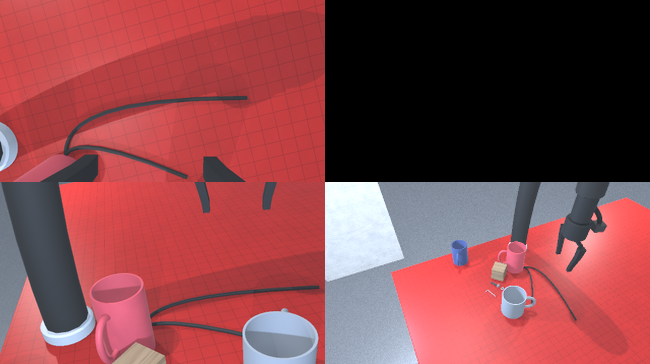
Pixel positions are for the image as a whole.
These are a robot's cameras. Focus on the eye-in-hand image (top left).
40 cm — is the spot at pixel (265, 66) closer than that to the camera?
Yep
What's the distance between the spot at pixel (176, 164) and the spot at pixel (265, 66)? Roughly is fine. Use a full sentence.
The distance from the spot at pixel (176, 164) to the spot at pixel (265, 66) is 21 cm.
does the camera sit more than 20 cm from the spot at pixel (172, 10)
Yep
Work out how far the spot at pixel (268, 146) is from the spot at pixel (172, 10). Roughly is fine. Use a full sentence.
A string stretched from the spot at pixel (268, 146) to the spot at pixel (172, 10) would measure 27 cm.
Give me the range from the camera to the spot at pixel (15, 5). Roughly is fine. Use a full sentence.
The spot at pixel (15, 5) has a depth from the camera of 30 cm.
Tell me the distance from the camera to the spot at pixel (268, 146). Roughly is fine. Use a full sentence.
The z-distance from the camera to the spot at pixel (268, 146) is 30 cm.
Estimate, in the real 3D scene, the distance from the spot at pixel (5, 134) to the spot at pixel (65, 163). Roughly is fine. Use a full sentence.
From the spot at pixel (5, 134) to the spot at pixel (65, 163) it is 11 cm.
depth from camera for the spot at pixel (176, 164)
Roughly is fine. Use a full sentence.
From where the picture was taken, the spot at pixel (176, 164) is about 31 cm away.
